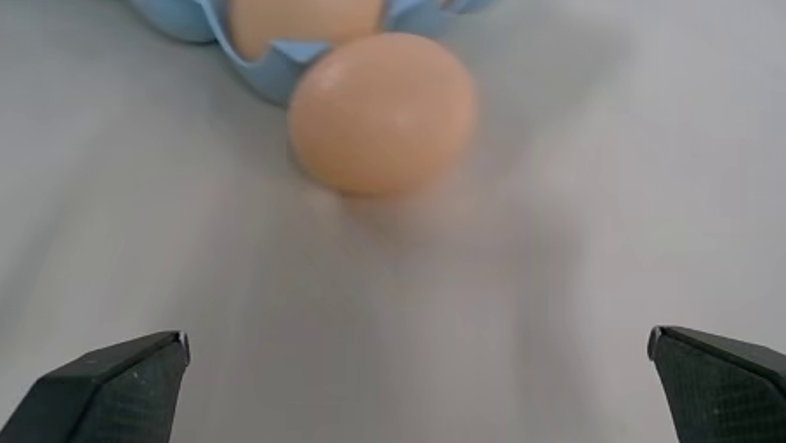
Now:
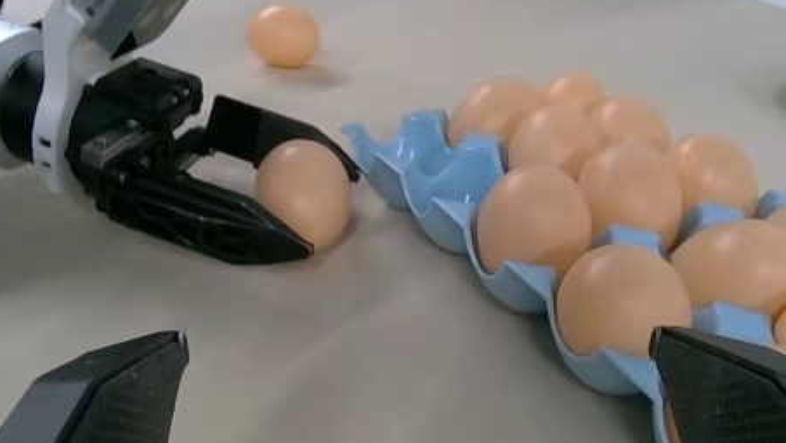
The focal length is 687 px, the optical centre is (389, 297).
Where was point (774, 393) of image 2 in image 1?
on the gripper
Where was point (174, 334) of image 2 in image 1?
on the gripper
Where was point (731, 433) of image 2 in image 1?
on the gripper
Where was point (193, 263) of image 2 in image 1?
out of view
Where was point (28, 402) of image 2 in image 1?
on the gripper
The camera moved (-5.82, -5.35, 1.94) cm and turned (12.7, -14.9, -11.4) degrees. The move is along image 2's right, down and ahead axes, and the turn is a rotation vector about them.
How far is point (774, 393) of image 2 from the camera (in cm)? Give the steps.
Same point in image 1: it moves with the camera, so can't triangulate
Estimated depth ≈ 7.3 cm
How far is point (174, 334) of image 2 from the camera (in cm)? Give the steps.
Same point in image 1: it moves with the camera, so can't triangulate
Estimated depth ≈ 10.0 cm
